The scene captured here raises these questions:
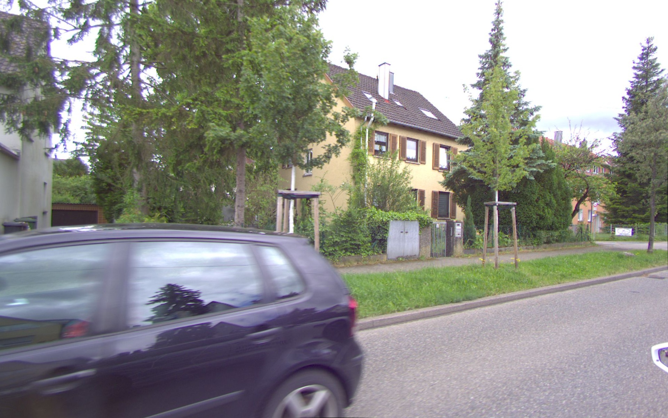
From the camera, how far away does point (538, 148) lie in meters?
15.6

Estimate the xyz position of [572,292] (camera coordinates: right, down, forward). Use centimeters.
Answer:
(482, 158, 699)

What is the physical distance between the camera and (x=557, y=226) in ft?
52.6

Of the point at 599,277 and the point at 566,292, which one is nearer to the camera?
the point at 566,292

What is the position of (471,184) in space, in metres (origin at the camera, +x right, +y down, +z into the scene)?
(6.52, -1.24, 16.58)

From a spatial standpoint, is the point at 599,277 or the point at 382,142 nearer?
the point at 599,277

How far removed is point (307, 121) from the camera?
5.35 m

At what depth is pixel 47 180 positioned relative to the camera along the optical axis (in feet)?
60.7

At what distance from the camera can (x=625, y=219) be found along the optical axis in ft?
105

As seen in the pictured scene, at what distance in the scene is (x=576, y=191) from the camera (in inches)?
758

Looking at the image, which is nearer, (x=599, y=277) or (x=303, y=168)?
(x=303, y=168)

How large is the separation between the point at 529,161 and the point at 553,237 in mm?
4547

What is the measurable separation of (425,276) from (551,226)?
479 inches

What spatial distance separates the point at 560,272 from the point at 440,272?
366 centimetres

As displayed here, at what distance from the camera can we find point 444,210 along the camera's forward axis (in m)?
21.9

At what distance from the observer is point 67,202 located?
24089 millimetres

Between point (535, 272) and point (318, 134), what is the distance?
6134 millimetres

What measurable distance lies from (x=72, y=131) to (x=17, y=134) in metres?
1.94

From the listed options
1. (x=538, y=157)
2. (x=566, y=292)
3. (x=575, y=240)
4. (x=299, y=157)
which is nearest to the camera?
(x=299, y=157)

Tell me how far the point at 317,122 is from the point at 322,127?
0.83 feet

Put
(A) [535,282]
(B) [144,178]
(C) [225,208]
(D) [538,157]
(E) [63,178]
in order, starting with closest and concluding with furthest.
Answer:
(A) [535,282]
(B) [144,178]
(D) [538,157]
(C) [225,208]
(E) [63,178]

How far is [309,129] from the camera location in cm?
533

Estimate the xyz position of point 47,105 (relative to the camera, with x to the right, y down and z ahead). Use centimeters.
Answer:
(-826, -291, 979)
